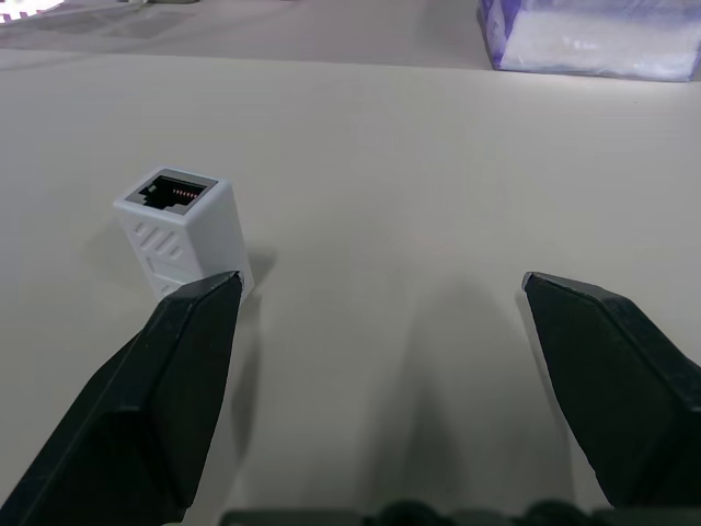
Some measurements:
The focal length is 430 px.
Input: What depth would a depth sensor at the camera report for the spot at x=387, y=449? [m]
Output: 0.087m
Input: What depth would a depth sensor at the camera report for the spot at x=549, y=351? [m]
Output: 0.089m
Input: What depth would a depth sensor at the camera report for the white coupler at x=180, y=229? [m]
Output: 0.089m
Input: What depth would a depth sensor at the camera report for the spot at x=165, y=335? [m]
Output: 0.067m
